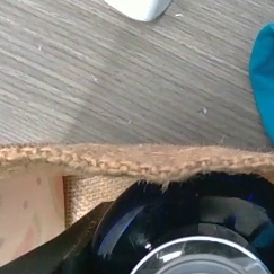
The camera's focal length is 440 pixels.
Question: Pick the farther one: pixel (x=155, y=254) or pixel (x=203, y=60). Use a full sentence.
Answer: Checking pixel (x=155, y=254) against pixel (x=203, y=60), the farther from the camera turns out to be pixel (x=203, y=60).

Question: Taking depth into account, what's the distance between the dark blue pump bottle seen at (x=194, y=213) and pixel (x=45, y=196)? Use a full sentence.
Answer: The estimated distance from pixel (x=45, y=196) to the dark blue pump bottle seen at (x=194, y=213) is 12.4 cm.

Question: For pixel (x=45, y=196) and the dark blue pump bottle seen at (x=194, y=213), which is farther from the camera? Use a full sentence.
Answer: When pixel (x=45, y=196) and the dark blue pump bottle seen at (x=194, y=213) are compared by camera distance, the farther is pixel (x=45, y=196).

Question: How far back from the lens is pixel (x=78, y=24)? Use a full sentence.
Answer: From the viewpoint of this photo, pixel (x=78, y=24) is 25.1 cm away.

